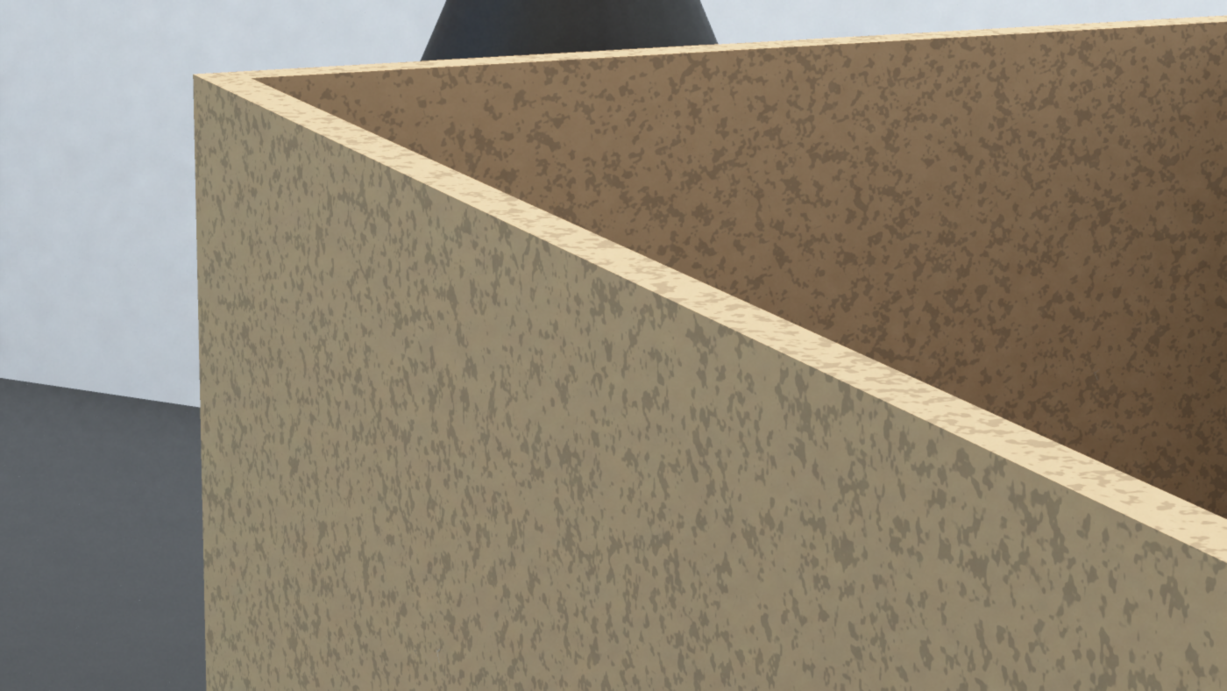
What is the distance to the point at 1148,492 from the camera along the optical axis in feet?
0.881

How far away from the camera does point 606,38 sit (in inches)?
21.12

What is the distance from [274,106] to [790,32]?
351.6 centimetres

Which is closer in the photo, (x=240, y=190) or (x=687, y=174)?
(x=240, y=190)

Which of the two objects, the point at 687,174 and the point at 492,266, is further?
the point at 687,174

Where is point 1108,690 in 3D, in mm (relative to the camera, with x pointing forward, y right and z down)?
(267, 41, 29)

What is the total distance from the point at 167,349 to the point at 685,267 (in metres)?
4.011

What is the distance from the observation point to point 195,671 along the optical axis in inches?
133.96

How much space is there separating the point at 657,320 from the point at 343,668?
12.3 centimetres

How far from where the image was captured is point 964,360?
1.801 feet

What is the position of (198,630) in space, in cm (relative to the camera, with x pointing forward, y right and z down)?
(353.2, -45.8, 31.5)

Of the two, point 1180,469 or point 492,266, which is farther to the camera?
point 1180,469

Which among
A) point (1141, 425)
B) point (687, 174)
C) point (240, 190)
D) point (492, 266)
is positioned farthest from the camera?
point (1141, 425)

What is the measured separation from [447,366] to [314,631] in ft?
0.239

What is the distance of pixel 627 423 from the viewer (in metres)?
0.352

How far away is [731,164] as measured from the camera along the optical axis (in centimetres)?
52.2

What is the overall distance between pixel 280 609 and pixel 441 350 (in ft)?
0.278

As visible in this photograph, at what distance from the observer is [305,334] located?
450 millimetres

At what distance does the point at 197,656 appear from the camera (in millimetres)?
3449

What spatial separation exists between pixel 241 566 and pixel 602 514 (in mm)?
140

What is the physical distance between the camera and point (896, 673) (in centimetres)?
30.0

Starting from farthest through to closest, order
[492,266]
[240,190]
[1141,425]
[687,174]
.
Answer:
1. [1141,425]
2. [687,174]
3. [240,190]
4. [492,266]

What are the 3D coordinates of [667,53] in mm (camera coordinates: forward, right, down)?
(514, 9, -47)
